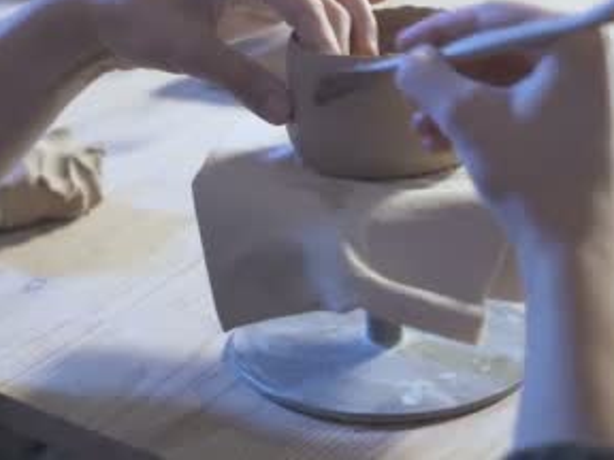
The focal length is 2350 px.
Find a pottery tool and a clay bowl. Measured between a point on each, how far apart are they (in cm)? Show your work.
Pottery tool: at (506, 37), depth ≈ 113.0 cm
Clay bowl: at (359, 116), depth ≈ 123.0 cm
Offset in the image plane ≈ 7.7 cm
Depth offset = 123.0 - 113.0 = 10.0 cm
Straight-line distance = sqrt(offset in the image plane^2 + depth offset^2) = sqrt(7.7^2 + 10.0^2) = 12.6 cm
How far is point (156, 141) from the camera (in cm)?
153.2
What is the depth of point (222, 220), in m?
1.24
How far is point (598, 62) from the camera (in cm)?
111.2
